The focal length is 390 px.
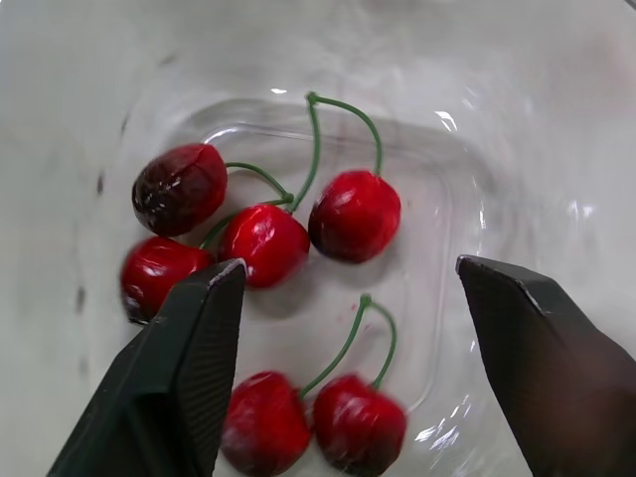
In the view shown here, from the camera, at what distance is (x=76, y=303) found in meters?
0.141

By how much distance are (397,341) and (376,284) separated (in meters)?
0.024

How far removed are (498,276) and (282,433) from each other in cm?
9.3

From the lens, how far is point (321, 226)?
14.4 centimetres

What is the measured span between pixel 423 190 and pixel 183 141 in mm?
96

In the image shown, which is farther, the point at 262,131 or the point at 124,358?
the point at 262,131

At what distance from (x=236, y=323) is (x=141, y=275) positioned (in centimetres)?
5.4

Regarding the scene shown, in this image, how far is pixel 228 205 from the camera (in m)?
0.149

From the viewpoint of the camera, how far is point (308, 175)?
153mm

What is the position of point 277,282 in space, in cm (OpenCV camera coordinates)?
(-1.6, 1.6, 14.4)

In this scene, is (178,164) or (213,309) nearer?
(213,309)

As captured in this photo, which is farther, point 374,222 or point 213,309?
point 374,222

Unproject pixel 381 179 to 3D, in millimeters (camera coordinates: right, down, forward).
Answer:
(23, -23, 149)

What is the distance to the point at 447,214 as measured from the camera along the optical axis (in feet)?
0.507

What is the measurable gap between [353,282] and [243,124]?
7.6cm

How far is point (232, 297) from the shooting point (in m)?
0.088

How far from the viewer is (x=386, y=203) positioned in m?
0.143

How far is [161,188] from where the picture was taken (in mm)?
128

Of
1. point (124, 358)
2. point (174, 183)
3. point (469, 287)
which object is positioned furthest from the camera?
point (174, 183)

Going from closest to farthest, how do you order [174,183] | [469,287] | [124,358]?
1. [124,358]
2. [469,287]
3. [174,183]

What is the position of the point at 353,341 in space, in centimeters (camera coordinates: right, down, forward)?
(1.2, 4.0, 15.1)

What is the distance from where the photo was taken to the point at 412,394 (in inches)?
5.90

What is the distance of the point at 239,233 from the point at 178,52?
7.9cm
